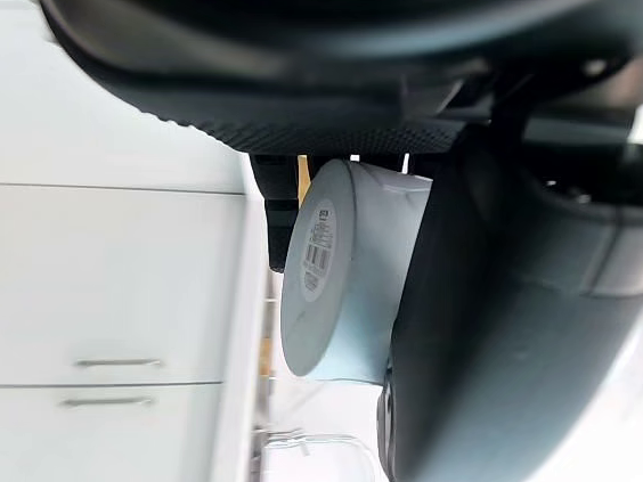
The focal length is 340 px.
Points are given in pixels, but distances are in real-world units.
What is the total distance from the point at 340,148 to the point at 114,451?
663mm

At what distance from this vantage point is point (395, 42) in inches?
1.72

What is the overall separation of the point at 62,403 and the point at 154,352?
0.150 meters

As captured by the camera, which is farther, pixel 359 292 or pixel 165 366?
pixel 165 366

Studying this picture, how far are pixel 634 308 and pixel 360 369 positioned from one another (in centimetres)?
5.3

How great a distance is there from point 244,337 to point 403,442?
0.571 metres

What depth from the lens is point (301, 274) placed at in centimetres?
9.7

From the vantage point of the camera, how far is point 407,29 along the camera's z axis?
0.140 ft

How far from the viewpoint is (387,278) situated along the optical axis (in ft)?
0.240

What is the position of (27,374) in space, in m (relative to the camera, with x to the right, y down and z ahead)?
(-0.486, 0.222, 0.580)

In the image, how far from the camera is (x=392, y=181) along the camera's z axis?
0.085 metres

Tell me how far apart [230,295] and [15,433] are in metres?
0.384

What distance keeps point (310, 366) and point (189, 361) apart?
60.4 cm

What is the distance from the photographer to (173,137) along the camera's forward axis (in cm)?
70.2

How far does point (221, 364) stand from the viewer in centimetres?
61.1

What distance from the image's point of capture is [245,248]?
0.685 metres

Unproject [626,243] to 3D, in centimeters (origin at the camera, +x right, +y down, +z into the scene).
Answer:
(3.6, 0.0, 3.9)

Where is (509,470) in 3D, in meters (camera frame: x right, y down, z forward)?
(0.034, 0.041, 0.058)

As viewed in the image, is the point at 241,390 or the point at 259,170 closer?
the point at 259,170

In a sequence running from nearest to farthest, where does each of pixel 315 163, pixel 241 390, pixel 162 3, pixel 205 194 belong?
1. pixel 162 3
2. pixel 315 163
3. pixel 241 390
4. pixel 205 194

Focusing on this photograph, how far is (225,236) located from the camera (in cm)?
74.0

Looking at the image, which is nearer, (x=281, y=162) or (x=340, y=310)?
(x=340, y=310)

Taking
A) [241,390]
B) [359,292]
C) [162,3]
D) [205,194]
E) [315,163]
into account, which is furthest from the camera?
[205,194]
